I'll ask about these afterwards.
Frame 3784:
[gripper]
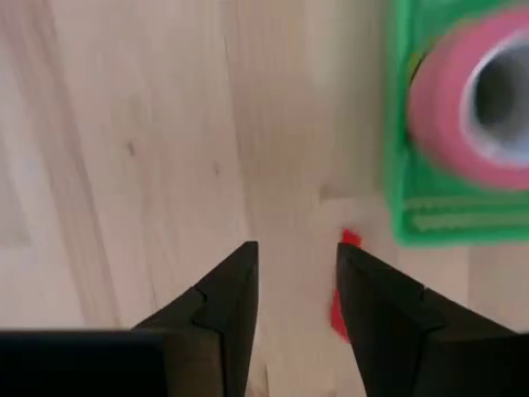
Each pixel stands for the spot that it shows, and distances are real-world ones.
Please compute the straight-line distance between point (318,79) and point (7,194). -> About 20.3 centimetres
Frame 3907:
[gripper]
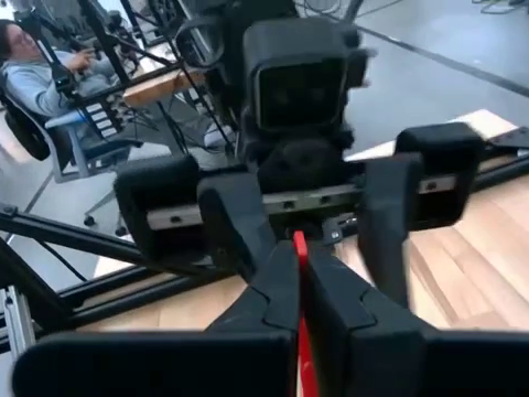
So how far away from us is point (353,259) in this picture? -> About 45.7 centimetres
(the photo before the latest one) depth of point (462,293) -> About 23.5 centimetres
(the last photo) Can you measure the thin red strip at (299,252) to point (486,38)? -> About 354.2 centimetres
